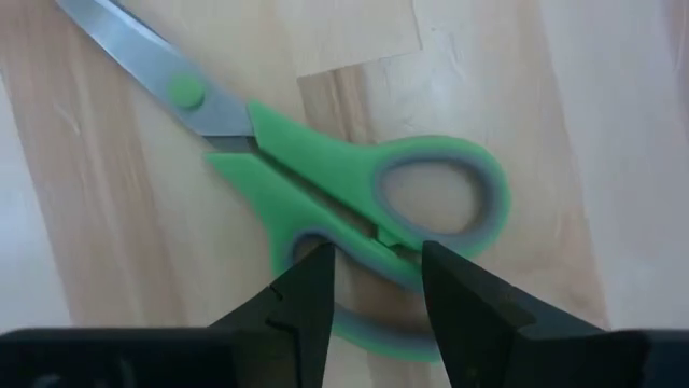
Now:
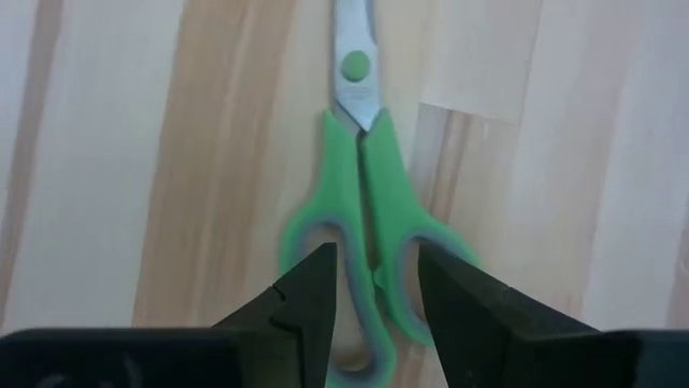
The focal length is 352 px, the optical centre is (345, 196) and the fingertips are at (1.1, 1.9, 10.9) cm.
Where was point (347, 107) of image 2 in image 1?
[215, 133]
